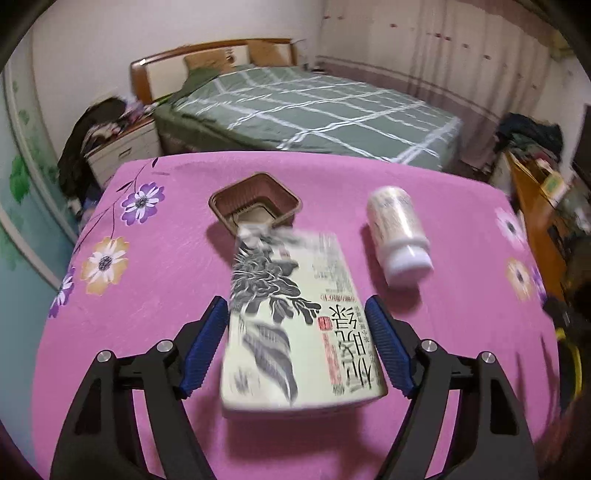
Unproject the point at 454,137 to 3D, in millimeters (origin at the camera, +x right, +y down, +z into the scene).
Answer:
(1006, -659, 1039)

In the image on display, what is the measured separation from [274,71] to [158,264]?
7.473 ft

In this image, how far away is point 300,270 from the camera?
0.122 metres

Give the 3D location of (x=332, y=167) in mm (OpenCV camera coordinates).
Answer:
(48, -92, 260)

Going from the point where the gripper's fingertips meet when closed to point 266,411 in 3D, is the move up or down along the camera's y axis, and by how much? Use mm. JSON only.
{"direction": "down", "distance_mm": 27}

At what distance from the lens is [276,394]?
0.232 feet

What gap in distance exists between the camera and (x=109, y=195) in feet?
0.775

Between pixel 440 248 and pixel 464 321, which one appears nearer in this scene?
pixel 464 321

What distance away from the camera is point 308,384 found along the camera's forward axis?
0.075 metres

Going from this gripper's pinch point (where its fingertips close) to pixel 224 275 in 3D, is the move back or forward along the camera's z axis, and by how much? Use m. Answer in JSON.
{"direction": "forward", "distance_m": 0.047}

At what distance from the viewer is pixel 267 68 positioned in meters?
1.721

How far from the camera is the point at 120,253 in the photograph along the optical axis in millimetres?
187

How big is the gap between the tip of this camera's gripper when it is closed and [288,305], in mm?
27

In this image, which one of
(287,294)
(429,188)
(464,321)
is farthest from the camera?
(429,188)

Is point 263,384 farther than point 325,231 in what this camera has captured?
No

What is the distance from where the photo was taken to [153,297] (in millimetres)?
161

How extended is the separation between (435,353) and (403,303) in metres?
0.108

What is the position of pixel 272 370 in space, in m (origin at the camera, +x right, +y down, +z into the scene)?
(-0.008, 0.049, 0.079)

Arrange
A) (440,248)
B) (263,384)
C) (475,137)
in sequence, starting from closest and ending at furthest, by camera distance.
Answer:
(263,384) → (440,248) → (475,137)

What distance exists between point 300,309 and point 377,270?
0.346 feet

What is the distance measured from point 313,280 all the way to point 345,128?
34.87 inches

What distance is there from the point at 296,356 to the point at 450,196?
0.280 metres

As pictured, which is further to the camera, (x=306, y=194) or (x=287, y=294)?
(x=306, y=194)

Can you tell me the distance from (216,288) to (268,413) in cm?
11.7

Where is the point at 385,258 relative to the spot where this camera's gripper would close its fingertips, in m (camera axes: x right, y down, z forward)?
(0.068, -0.024, 0.027)

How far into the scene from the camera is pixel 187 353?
6.8 centimetres

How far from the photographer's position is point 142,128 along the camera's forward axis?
1.241 meters
